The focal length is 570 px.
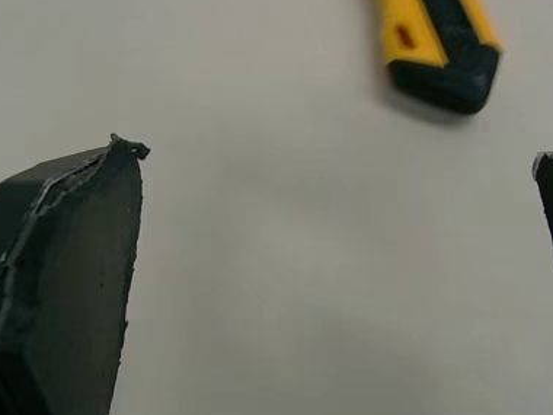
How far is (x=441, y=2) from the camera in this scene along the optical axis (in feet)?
0.548

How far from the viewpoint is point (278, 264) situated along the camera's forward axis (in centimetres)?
12.4

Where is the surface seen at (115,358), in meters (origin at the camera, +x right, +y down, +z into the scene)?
(-0.023, 0.021, 0.083)

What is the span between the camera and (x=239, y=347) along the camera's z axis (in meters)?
0.111

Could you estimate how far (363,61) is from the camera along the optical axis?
160 mm

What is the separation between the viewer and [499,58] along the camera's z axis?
0.513 ft

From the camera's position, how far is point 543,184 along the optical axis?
0.094 meters

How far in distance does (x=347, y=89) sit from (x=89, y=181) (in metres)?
0.096

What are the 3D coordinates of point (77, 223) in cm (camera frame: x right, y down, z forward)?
(-2.4, 0.2, 6.9)

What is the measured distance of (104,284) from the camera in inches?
3.10

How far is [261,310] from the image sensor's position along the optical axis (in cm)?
11.7

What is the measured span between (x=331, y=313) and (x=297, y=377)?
1.5 centimetres

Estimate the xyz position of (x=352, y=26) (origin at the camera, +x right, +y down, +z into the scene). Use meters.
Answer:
(0.022, -0.053, 0.166)

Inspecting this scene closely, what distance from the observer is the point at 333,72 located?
15.9 centimetres

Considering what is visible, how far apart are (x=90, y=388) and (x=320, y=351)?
0.164 ft
